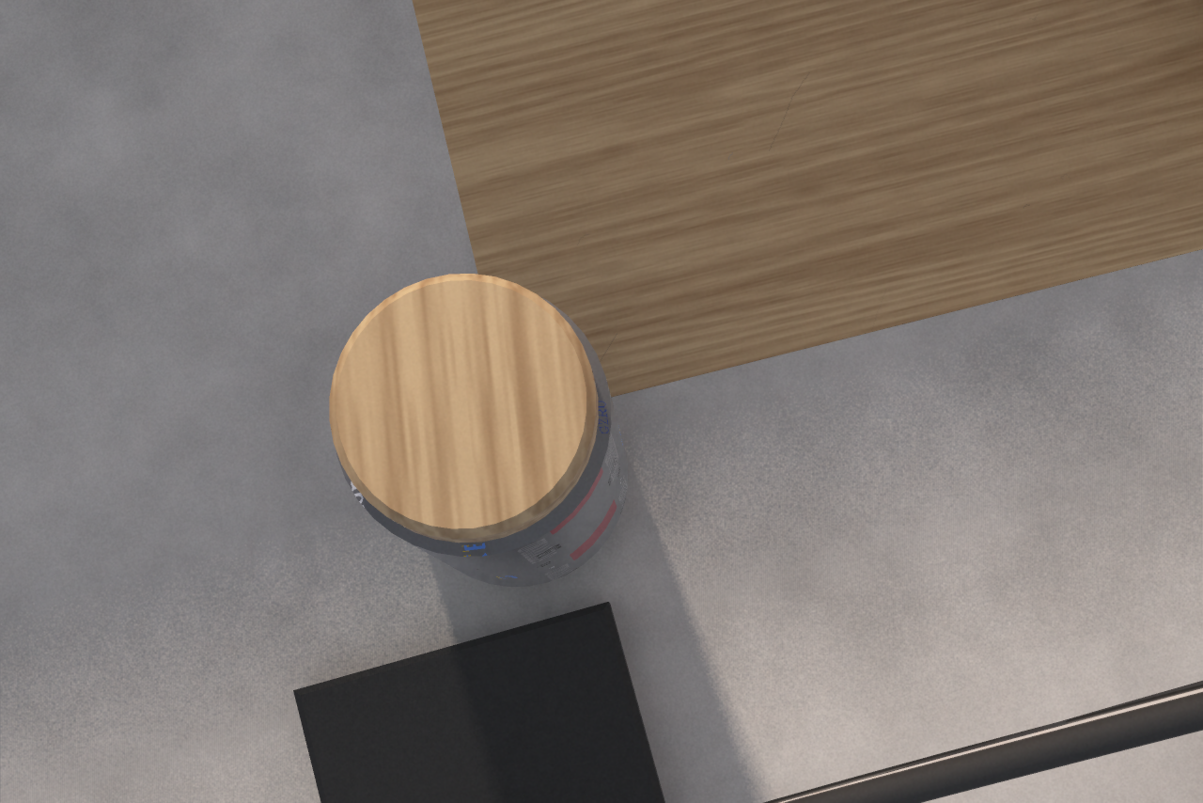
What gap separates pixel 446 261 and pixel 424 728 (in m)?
0.140

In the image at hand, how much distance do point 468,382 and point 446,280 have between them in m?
0.024

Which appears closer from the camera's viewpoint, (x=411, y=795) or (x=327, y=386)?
(x=411, y=795)

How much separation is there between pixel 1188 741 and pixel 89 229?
1.179 feet

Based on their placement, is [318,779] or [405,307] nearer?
[405,307]

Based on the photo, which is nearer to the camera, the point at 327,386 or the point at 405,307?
the point at 405,307

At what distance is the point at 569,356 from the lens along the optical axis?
0.427 m

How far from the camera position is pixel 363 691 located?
0.546 metres

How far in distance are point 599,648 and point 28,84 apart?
0.819 feet

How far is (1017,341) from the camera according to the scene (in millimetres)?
568

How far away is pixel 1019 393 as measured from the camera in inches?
22.28

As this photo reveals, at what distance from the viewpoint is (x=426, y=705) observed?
21.45 inches

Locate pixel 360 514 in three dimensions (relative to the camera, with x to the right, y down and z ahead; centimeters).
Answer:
(-7.2, 3.4, 56.9)

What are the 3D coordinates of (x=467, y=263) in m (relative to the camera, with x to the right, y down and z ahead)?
(-0.041, -0.042, 0.580)

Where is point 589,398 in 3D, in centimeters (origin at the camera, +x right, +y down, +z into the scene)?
(-0.3, -0.1, 42.6)

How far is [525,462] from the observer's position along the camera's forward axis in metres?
0.424

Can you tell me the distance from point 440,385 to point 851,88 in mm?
212

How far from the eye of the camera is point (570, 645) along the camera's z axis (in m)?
0.546

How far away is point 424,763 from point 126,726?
0.302ft

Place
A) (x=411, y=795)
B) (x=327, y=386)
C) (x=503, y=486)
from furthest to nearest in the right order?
(x=327, y=386) → (x=411, y=795) → (x=503, y=486)

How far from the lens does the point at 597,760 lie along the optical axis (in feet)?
1.773

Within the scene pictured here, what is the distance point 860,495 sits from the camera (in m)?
0.563

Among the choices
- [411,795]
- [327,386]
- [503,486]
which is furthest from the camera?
[327,386]
